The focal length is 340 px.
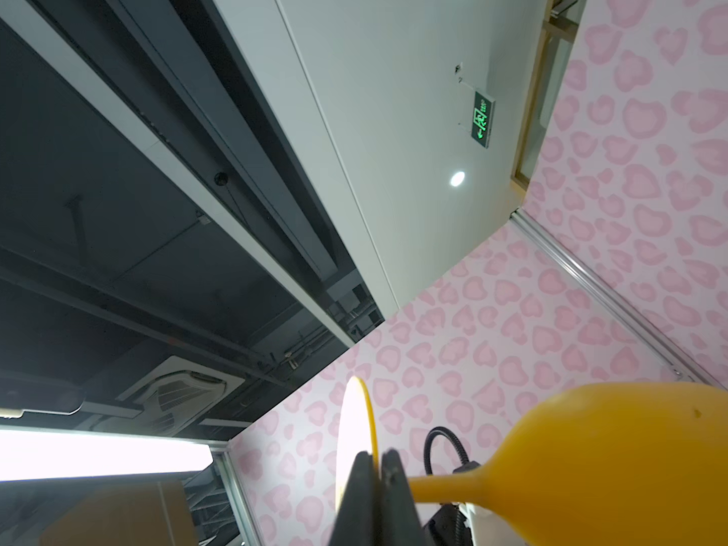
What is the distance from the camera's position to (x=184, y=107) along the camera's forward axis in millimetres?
2021

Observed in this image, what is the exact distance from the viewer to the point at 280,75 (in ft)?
4.84

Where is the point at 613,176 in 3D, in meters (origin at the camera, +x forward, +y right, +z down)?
(0.664, 0.501, -0.179)

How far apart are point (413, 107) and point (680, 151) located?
1608 mm

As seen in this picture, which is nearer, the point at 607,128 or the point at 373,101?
the point at 607,128

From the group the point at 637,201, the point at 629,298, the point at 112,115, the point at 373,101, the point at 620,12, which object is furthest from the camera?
the point at 373,101

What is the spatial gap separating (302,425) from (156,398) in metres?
2.18

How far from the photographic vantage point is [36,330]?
2186mm

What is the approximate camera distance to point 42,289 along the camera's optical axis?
1664 millimetres

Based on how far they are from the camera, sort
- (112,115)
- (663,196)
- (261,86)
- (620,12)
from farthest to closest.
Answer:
(261,86) > (112,115) > (663,196) > (620,12)

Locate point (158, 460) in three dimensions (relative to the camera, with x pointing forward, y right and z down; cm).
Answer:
(65.8, -39.7, 33.9)

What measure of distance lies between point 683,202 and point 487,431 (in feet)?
1.92

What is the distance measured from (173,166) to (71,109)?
0.84m

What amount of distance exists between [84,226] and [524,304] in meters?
2.57

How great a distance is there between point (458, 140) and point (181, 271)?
2.38m

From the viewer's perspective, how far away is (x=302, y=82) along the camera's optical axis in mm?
1541

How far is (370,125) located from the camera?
1.89 metres

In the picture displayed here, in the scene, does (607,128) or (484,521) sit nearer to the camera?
(484,521)

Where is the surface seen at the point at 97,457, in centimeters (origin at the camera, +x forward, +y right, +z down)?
(55.3, -43.0, 27.9)

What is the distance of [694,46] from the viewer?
45.3 centimetres

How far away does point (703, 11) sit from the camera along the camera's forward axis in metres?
0.43

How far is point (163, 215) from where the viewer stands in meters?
2.43

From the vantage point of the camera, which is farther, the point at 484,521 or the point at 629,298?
the point at 629,298
